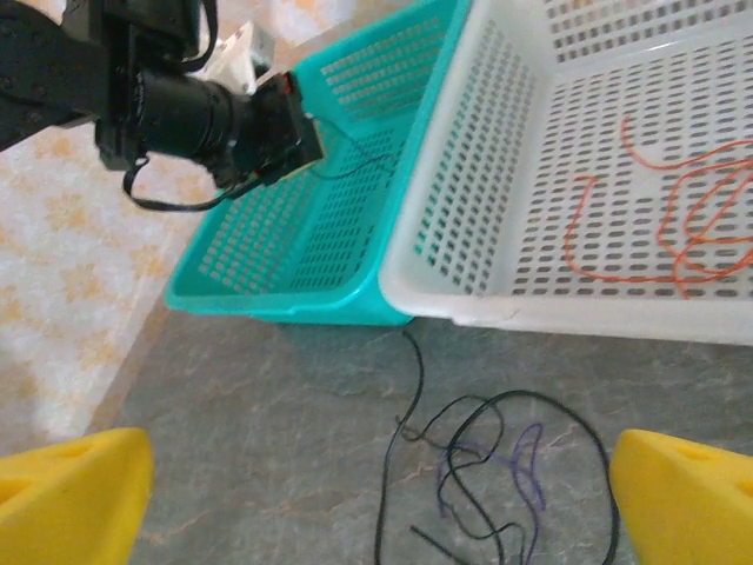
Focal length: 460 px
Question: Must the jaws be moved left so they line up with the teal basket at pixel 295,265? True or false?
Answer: True

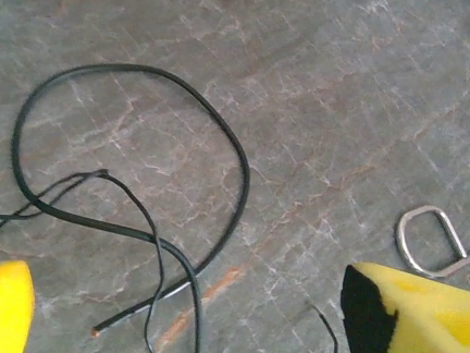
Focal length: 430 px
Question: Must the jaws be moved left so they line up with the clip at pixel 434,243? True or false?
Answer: False

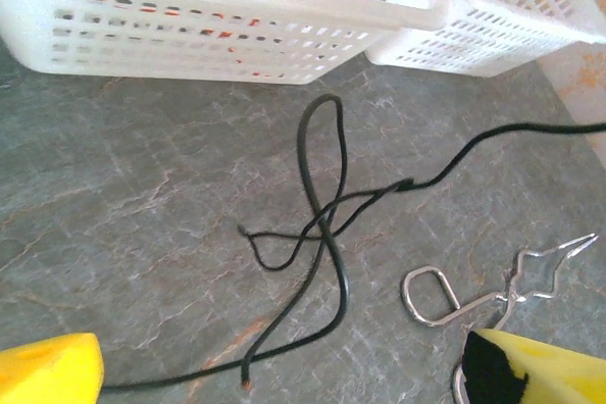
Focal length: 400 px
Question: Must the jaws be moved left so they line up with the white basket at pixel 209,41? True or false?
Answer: True

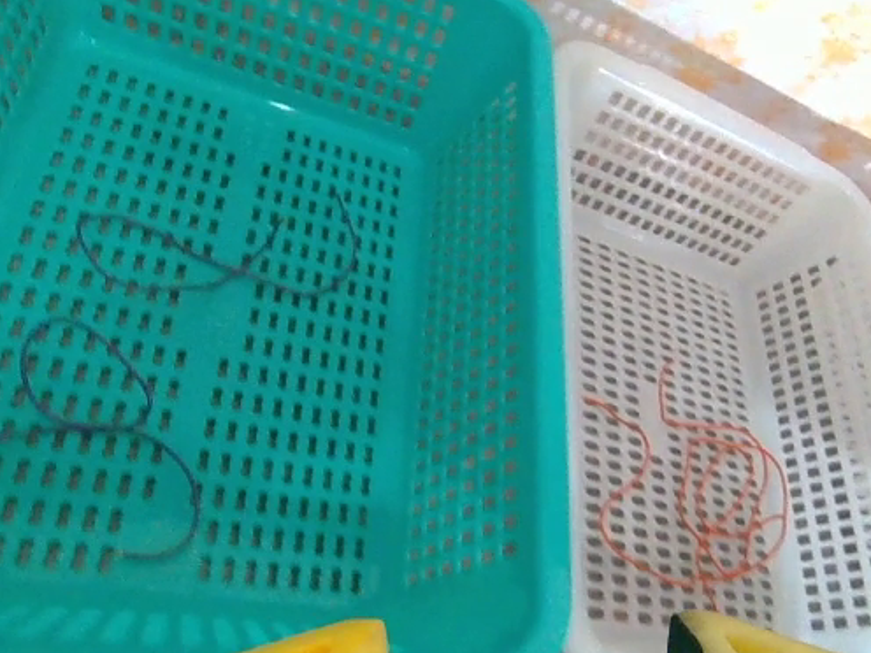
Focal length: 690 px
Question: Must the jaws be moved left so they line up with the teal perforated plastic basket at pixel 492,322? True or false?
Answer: True

